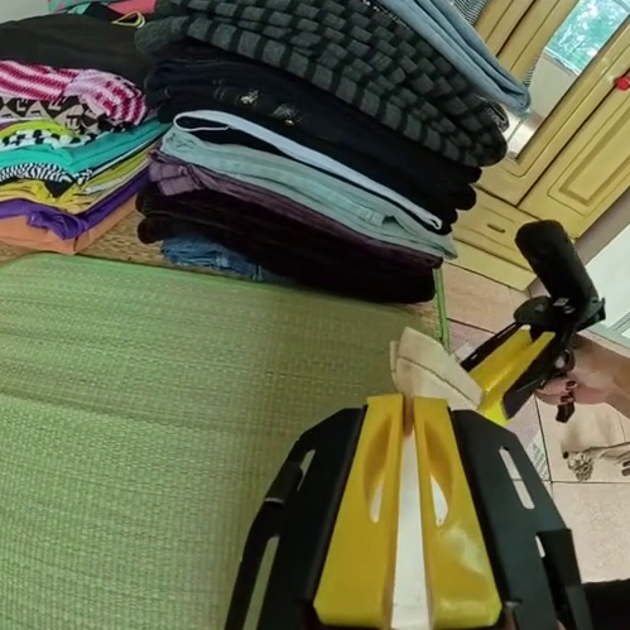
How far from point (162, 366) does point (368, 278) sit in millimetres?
290

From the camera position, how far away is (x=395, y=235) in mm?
483

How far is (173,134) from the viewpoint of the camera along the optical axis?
1.340ft

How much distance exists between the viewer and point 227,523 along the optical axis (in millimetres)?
315

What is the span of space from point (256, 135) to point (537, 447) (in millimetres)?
1362

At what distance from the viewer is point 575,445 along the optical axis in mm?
1158

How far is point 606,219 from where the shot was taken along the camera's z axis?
1235 mm

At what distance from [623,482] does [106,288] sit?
1.93 metres

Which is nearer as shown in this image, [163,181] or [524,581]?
[524,581]

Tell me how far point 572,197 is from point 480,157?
1.24 m

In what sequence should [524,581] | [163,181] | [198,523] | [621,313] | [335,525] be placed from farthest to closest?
1. [621,313]
2. [163,181]
3. [198,523]
4. [335,525]
5. [524,581]

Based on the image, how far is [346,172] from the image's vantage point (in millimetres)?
426

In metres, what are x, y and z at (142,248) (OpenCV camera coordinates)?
(-0.267, -0.112, 0.535)

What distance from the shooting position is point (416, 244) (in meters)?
0.48

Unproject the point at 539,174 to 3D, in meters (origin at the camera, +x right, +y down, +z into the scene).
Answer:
(0.835, -0.617, 1.200)

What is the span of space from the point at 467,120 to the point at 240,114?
0.25 metres

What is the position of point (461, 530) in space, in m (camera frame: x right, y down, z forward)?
(0.030, 0.046, 0.062)

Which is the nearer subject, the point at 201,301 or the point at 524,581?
the point at 524,581

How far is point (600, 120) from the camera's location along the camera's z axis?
96.9 centimetres

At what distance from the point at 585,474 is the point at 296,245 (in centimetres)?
145.3

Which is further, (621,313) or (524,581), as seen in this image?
(621,313)

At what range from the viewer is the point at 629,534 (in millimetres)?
885

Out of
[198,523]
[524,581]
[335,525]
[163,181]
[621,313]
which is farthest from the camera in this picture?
[621,313]
